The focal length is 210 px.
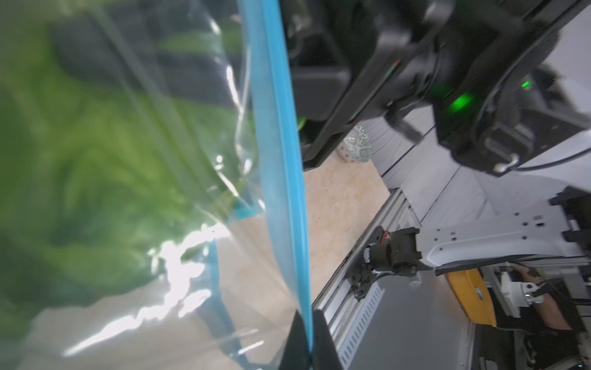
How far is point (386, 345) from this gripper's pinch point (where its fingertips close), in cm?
50.9

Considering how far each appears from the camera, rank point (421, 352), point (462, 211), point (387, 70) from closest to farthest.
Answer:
point (387, 70) → point (421, 352) → point (462, 211)

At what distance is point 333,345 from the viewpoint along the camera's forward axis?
7.0 centimetres

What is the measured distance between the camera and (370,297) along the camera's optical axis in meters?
0.49

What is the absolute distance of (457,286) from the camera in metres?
0.70

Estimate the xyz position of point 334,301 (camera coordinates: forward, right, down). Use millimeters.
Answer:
(431, 65, 204)

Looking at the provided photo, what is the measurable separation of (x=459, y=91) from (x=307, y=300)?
0.489ft

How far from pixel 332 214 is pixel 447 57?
394mm

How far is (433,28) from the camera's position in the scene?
60 mm

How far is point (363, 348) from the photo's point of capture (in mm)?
441

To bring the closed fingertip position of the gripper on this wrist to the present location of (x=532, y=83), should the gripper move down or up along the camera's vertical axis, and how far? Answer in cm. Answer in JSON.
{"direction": "up", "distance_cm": 11.8}

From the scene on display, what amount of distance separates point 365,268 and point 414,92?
0.43m

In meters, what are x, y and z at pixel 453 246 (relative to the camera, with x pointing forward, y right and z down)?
(0.358, 0.260, 0.080)

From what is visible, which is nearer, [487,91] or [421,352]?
[487,91]

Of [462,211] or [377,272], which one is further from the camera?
[462,211]

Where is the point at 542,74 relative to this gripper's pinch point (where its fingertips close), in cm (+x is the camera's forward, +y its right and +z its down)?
(4.4, 16.2, -12.8)

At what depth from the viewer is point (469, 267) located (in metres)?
0.40

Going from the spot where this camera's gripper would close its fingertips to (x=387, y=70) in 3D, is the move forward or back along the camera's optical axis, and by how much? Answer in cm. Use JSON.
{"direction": "back", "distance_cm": 3.0}

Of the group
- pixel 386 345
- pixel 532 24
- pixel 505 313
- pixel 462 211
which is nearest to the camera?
pixel 532 24

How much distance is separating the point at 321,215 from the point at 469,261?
11.03 inches

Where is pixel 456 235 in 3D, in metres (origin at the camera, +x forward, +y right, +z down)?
(0.356, 0.264, 0.062)

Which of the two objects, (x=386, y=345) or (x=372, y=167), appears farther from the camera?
(x=372, y=167)

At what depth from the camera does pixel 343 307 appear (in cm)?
44.0

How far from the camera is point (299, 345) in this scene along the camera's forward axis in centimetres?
6.9

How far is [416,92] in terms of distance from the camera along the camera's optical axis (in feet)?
0.39

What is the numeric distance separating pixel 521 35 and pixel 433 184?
2.153 feet

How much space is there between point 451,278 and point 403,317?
0.30 m
